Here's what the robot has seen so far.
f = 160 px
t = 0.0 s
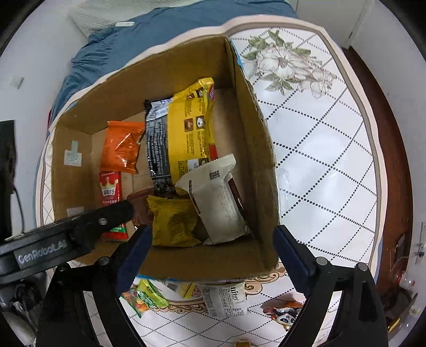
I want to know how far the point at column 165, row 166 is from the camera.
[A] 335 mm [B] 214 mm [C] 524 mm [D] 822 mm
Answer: [B] 214 mm
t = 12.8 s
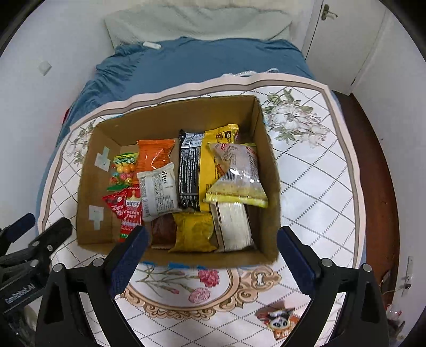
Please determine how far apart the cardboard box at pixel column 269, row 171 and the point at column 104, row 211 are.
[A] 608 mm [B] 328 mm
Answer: [B] 328 mm
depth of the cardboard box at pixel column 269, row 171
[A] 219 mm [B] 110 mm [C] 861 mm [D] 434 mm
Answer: [A] 219 mm
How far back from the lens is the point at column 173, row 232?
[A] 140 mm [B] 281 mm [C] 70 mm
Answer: [B] 281 mm
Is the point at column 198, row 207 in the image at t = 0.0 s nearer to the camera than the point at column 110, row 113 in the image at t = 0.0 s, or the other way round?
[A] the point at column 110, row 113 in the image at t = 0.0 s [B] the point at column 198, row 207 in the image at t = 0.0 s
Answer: [B] the point at column 198, row 207 in the image at t = 0.0 s
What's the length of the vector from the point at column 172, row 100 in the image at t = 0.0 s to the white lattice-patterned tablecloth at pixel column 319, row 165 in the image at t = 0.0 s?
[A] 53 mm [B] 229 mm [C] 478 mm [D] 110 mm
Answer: [B] 229 mm
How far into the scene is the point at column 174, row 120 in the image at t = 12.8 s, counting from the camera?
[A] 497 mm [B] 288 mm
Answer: [B] 288 mm
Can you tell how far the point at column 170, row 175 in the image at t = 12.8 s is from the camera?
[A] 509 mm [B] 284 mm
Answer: [B] 284 mm
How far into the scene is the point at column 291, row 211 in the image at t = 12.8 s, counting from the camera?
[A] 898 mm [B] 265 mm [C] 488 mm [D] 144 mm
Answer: [B] 265 mm
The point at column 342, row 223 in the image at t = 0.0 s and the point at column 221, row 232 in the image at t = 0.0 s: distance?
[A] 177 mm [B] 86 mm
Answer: [A] 177 mm
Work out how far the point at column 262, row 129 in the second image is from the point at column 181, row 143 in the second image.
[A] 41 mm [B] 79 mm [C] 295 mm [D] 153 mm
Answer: [D] 153 mm
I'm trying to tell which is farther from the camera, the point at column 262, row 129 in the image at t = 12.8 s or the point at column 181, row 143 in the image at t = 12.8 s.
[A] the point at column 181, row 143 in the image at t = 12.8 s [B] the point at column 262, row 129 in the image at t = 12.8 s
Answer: [A] the point at column 181, row 143 in the image at t = 12.8 s
